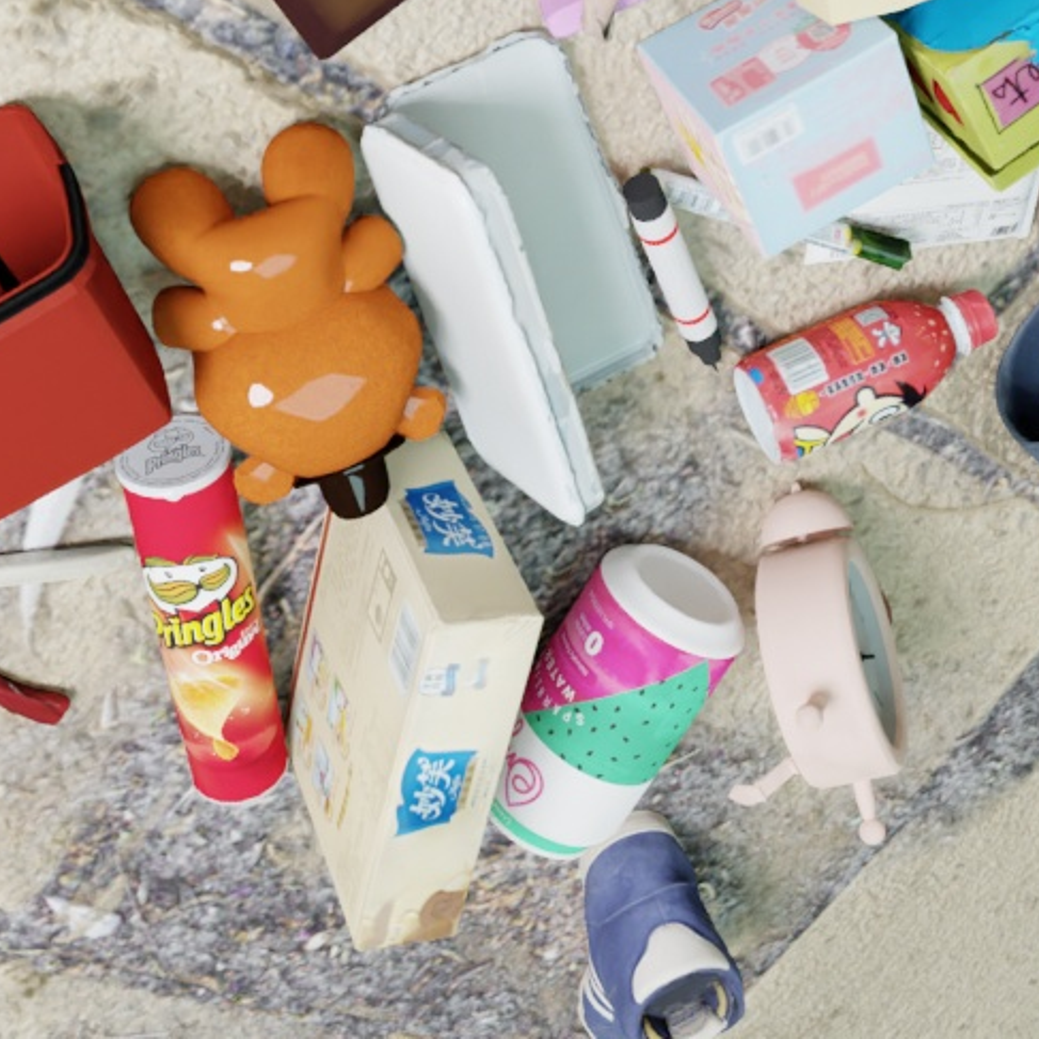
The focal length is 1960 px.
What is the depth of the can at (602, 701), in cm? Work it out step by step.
Edge pixels: (701, 565), (512, 841)
Real span across the view ≈ 18.2 cm
Apparent span = √((701 - 512)² + (841 - 565)²) = 335 px
Depth = focal length · real span / apparent span = 1960 · 18.2 / 335 = 106.5 cm
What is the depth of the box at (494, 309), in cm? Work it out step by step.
Edge pixels: (438, 69), (600, 505)
Real span across the view ≈ 21.1 cm
Apparent span = √((600 - 438)² + (505 - 69)²) = 465 px
Depth = focal length · real span / apparent span = 1960 · 21.1 / 465 = 88.9 cm
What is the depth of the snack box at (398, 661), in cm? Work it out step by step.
Edge pixels: (461, 461), (355, 947)
Real span across the view ≈ 24.1 cm
Apparent span = √((461 - 355)² + (947 - 461)²) = 497 px
Depth = focal length · real span / apparent span = 1960 · 24.1 / 497 = 95.0 cm
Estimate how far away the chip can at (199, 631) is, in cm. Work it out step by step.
Edge pixels: (164, 425), (255, 798)
Real span across the view ≈ 18.6 cm
Apparent span = √((255 - 164)² + (798 - 425)²) = 384 px
Depth = focal length · real span / apparent span = 1960 · 18.6 / 384 = 94.9 cm
